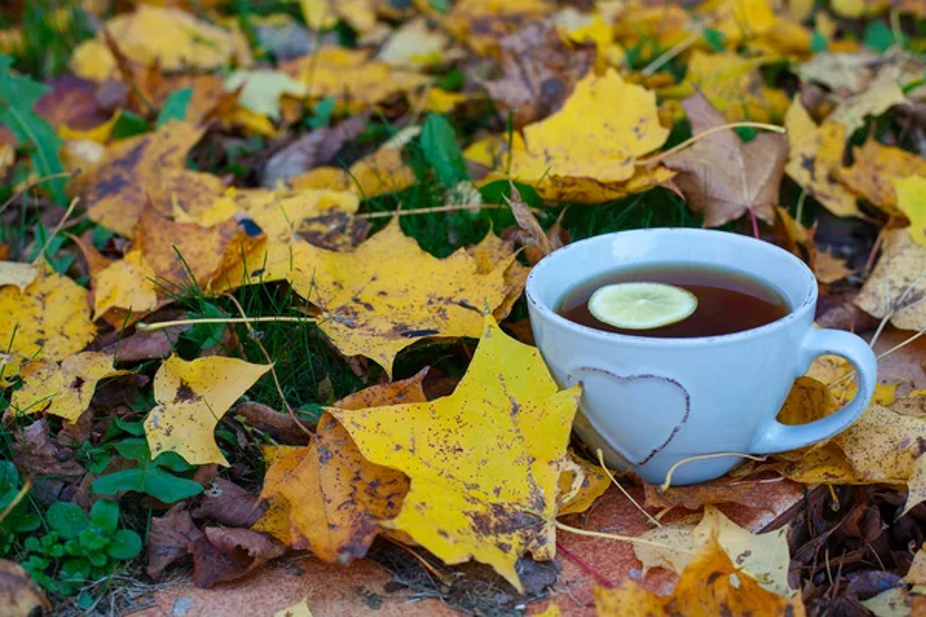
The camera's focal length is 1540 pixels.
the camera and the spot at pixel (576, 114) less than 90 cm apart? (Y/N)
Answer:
Y
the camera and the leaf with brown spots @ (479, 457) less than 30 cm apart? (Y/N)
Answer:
N
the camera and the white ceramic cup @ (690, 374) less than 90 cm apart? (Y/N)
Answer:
Y
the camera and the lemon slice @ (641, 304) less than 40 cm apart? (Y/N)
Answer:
N
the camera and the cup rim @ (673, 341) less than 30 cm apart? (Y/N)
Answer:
N
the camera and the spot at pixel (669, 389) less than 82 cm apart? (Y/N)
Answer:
Y
